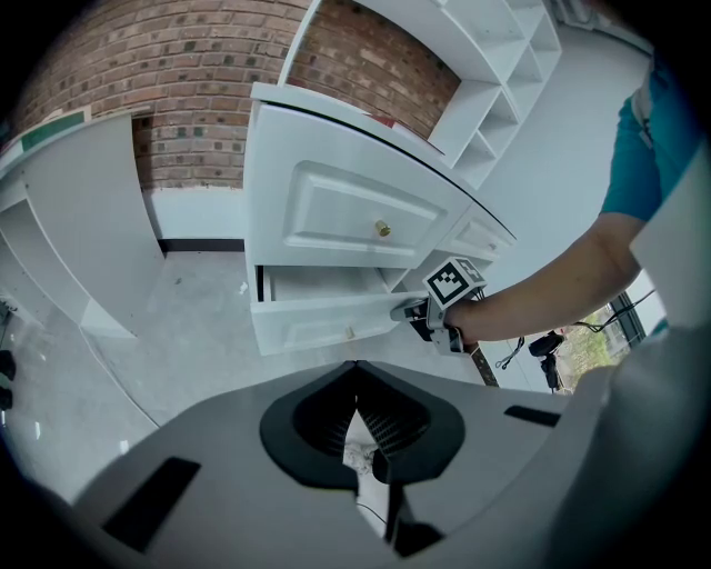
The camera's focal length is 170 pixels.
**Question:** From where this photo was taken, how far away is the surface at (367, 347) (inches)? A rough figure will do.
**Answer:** Approximately 33 inches.

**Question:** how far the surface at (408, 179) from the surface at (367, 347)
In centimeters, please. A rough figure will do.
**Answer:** Straight line: 80 centimeters.

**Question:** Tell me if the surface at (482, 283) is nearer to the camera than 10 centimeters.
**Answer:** no

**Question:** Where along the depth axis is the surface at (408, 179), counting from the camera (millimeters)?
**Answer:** Around 209 millimeters.

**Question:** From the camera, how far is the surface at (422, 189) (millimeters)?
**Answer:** 230 millimeters.

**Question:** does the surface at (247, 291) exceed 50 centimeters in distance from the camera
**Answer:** yes

